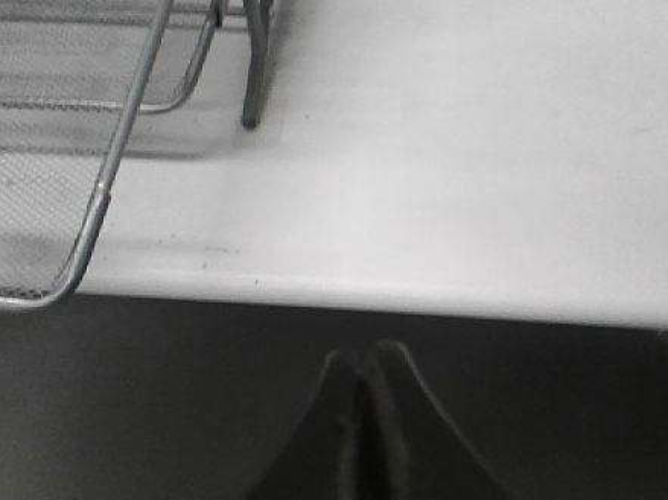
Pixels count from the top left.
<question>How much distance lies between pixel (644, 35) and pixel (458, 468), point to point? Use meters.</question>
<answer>0.476</answer>
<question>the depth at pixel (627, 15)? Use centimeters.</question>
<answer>49.3</answer>
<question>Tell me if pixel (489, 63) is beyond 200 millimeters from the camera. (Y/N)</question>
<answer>Y</answer>
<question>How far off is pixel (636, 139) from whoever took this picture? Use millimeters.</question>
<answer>442</answer>
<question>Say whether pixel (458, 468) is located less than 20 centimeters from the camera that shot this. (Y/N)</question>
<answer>Y</answer>
